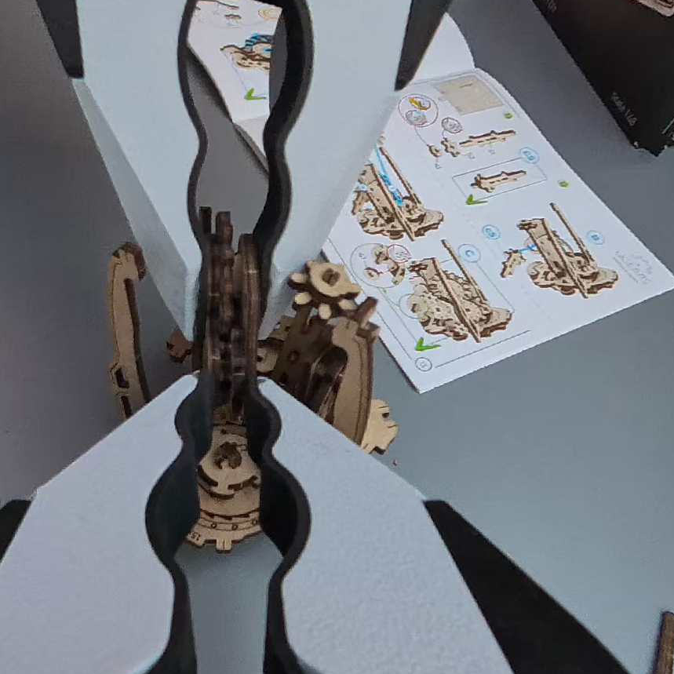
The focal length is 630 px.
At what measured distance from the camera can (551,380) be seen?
25.8 centimetres

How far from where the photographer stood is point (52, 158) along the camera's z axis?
0.26 meters

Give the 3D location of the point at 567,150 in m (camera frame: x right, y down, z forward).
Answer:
(0.105, -0.086, 0.346)

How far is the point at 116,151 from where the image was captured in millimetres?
131

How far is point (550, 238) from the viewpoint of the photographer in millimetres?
305

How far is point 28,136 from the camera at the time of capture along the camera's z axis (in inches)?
10.38

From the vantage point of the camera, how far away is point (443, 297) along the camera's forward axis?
0.27m

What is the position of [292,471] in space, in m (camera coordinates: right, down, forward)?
(-0.008, 0.022, 0.099)

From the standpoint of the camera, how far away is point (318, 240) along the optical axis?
6.04 inches

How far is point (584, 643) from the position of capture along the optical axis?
74mm

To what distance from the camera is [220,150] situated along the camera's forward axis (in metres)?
0.29
